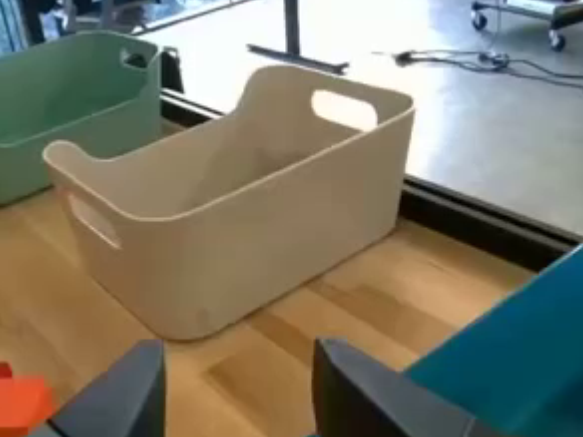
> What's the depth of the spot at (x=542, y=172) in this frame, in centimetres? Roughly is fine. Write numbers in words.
Two hundred twenty-nine centimetres.
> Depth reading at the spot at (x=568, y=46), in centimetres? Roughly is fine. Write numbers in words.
Three hundred thirty-seven centimetres.
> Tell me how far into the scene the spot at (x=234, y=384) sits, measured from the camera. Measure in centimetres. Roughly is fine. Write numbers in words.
Thirty-two centimetres.
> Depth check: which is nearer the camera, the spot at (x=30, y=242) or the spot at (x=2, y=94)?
The spot at (x=30, y=242).
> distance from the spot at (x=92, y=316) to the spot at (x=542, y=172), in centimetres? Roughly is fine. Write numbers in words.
Two hundred fifteen centimetres.
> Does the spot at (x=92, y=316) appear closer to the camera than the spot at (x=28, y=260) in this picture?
Yes.
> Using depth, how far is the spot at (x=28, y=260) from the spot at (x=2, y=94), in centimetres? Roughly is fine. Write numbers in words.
Twenty-three centimetres.
